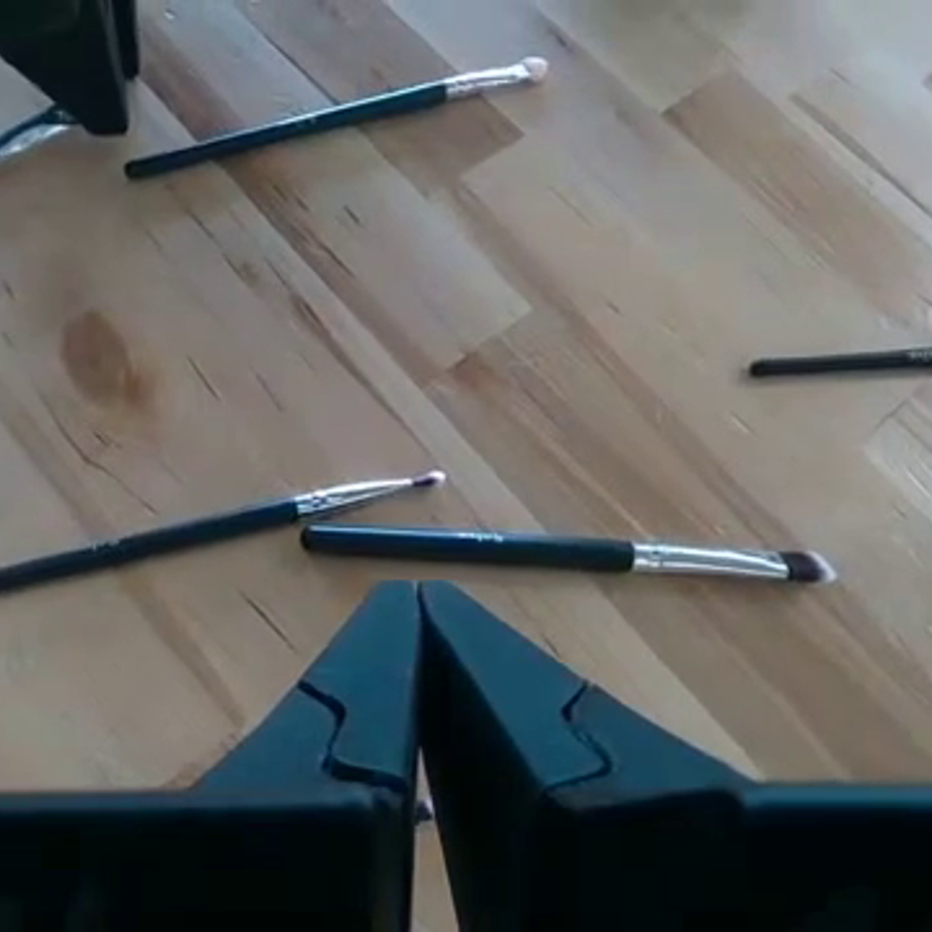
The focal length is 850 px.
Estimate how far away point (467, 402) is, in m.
0.23
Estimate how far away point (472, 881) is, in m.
0.08
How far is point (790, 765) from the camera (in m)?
0.20
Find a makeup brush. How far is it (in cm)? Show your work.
Location: (599, 555)
Edges: (301, 535), (833, 570)
Size in pixels = sqrt((833 - 301)^2 + (570 - 535)^2) = 533 px
Actual size: about 13.7 cm
Depth = focal length * actual size / size in pixels = 850 * 13.7 / 533 = 21.8 cm
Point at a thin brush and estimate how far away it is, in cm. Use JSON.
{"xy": [265, 516], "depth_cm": 21.2}
